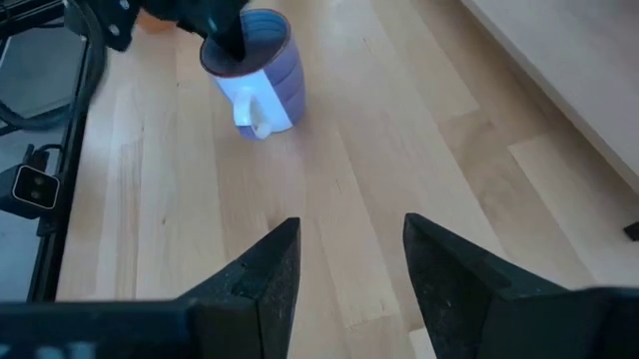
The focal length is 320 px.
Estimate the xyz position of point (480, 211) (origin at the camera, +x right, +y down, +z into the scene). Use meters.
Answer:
(0.136, 0.027, 0.273)

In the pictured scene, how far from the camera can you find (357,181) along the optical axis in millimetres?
311

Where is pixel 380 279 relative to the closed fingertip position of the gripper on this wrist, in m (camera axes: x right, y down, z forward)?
(0.040, 0.063, 0.157)

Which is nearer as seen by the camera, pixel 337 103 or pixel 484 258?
pixel 484 258

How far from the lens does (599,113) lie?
0.807 feet

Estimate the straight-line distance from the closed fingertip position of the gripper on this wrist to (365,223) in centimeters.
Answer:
18.5

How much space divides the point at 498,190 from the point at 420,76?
0.150 metres

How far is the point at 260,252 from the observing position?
79mm

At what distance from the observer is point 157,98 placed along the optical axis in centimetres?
43.5

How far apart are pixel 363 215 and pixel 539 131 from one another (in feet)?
0.583

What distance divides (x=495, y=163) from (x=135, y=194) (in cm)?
37.3

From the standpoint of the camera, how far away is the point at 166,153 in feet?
1.259

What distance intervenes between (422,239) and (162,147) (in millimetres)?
375

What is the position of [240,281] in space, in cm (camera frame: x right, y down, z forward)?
(-1.6, 2.0, 6.5)

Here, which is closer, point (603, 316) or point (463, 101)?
point (603, 316)

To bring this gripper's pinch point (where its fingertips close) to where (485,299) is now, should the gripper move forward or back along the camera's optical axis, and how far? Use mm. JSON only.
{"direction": "back", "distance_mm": 48}

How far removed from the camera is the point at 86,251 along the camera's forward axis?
1.129 ft

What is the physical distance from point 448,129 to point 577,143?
0.107 metres

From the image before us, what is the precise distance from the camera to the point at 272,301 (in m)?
0.069

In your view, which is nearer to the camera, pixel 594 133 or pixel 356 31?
pixel 594 133

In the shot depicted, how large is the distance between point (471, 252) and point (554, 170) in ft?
0.853

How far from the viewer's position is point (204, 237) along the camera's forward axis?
1.049 feet

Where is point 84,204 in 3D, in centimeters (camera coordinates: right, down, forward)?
(-27.2, 2.9, 37.6)

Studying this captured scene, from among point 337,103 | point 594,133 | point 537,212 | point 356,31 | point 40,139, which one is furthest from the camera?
point 40,139

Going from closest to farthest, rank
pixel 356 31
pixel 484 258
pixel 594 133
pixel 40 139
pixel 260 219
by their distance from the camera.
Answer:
pixel 484 258 < pixel 594 133 < pixel 260 219 < pixel 356 31 < pixel 40 139

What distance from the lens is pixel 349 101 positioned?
0.359 meters

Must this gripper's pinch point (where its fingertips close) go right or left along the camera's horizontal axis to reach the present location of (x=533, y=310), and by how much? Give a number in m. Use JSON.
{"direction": "right", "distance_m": 0.022}
